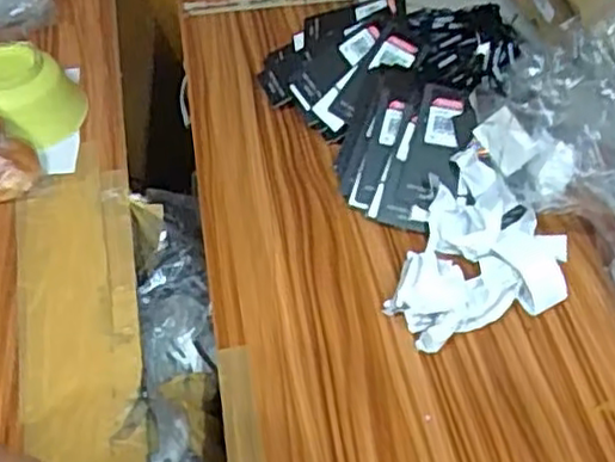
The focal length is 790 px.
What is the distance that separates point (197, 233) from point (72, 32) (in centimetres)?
35.8

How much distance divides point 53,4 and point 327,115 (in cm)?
40.4

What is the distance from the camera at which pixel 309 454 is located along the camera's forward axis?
575mm

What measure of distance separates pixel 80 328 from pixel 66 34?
0.47 metres

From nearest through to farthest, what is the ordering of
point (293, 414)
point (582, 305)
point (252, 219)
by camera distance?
point (293, 414) → point (582, 305) → point (252, 219)

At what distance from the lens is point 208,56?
97.1cm

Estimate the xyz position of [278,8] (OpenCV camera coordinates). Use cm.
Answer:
(-3.6, -27.2, 98.3)

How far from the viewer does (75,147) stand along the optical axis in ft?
2.58

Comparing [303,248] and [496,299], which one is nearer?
[496,299]

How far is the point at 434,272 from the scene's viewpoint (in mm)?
633

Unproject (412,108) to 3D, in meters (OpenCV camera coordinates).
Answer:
(0.094, -0.110, 0.726)

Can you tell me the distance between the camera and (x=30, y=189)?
29.43 inches

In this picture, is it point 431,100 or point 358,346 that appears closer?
point 358,346

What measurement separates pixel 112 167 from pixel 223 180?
0.371ft

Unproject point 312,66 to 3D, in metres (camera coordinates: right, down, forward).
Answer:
(0.004, -0.168, 0.818)

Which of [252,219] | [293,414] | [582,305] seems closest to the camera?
[293,414]

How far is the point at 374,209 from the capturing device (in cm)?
72.2

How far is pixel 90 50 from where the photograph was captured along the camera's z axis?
3.202 feet

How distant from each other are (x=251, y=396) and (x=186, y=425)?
0.319 ft

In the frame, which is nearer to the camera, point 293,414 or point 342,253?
point 293,414

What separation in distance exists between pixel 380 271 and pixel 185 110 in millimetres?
473

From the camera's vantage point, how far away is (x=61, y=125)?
78.6 cm

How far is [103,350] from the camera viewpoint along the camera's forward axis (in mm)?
631
